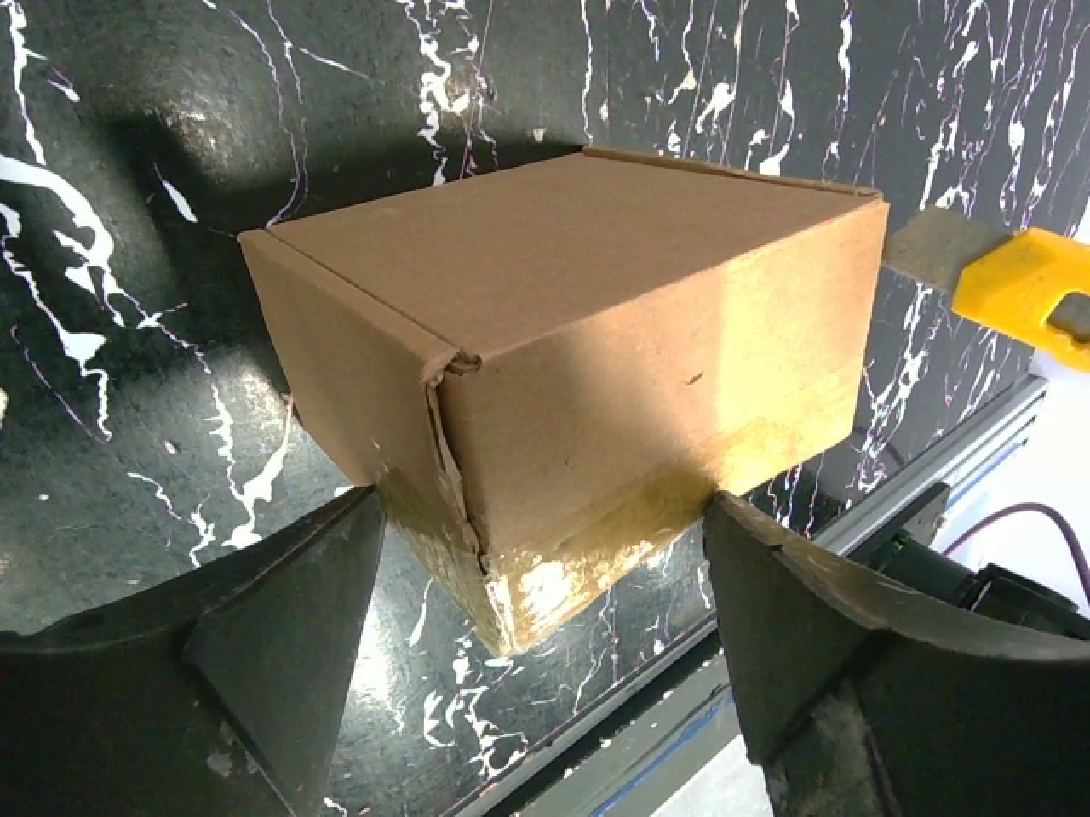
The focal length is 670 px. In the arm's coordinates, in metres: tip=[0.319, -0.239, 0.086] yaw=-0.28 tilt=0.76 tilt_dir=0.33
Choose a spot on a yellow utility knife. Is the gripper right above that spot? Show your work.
Yellow utility knife: at (1019, 285)
Spot straight below the gripper: (538, 500)
Gap right in the picture ~ 0.078 m
Gap up in the picture ~ 0.050 m
Picture right, in the arm's axes = (cos(yaw), sin(yaw)) = (cos(-0.28), sin(-0.28)) = (0.961, -0.276)
Picture up, in the arm's axes = (-sin(yaw), cos(yaw)) = (0.276, 0.961)
Move = gap right * picture right + gap up * picture up = 0.078 * (0.961, -0.276) + 0.050 * (0.276, 0.961) = (0.089, 0.027) m
Goal = tip + move = (0.319, -0.239) + (0.089, 0.027) = (0.408, -0.212) m
Length of the move = sqrt(0.089**2 + 0.027**2) = 0.093 m
Lined up (within 0.02 m)? 0.093 >= 0.02, so no
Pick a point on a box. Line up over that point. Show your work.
Box: at (554, 349)
Spot straight below the gripper: (538, 500)
Gap right in the picture ~ -0.018 m (as if seen from straight overhead; perspective puts the point's pixel right of the landing spot)
Gap up in the picture ~ 0.048 m
Picture right, in the arm's axes = (cos(yaw), sin(yaw)) = (cos(-0.28), sin(-0.28)) = (0.961, -0.276)
Picture up, in the arm's axes = (-sin(yaw), cos(yaw)) = (0.276, 0.961)
Move = gap right * picture right + gap up * picture up = -0.018 * (0.961, -0.276) + 0.048 * (0.276, 0.961) = (-0.004, 0.051) m
Goal = tip + move = (0.319, -0.239) + (-0.004, 0.051) = (0.315, -0.188) m
Length of the move = sqrt((-0.004)**2 + 0.051**2) = 0.051 m
Lined up already (within 0.02 m)? 0.051 >= 0.02, so no
